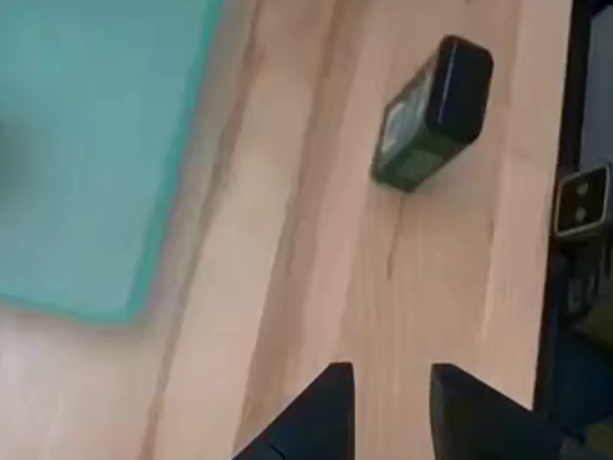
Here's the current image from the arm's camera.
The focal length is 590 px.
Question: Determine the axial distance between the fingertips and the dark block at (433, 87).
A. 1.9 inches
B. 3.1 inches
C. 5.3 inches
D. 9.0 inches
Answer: D.

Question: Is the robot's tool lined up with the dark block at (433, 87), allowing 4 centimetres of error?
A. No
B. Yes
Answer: A.

